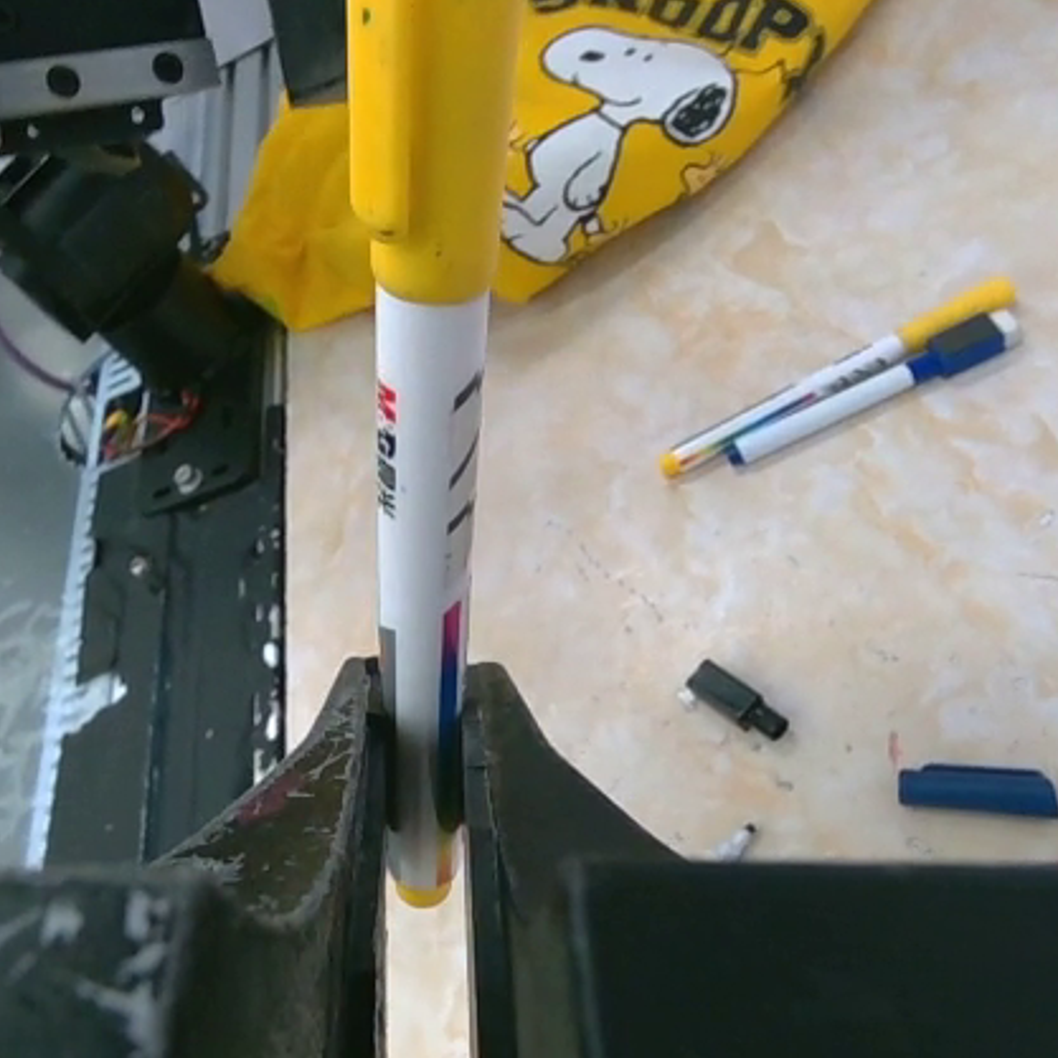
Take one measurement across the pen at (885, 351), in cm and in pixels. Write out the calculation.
Physical size ≈ 14.1 cm
Edge pixels: (662, 469), (1010, 286)
Size in pixels = √((1010 - 662)² + (469 - 286)²) = 393 px
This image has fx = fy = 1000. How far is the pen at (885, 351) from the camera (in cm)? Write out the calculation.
Depth = focal length × physical size / size in pixels = 1000 × 14.1 / 393 = 35.9 cm
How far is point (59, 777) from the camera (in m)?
0.445
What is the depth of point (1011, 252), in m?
0.376
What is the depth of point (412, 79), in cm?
7.0
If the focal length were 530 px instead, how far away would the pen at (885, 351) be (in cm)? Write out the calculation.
Depth = focal length × physical size / size in pixels = 530 × 14.1 / 393 = 19.0 cm
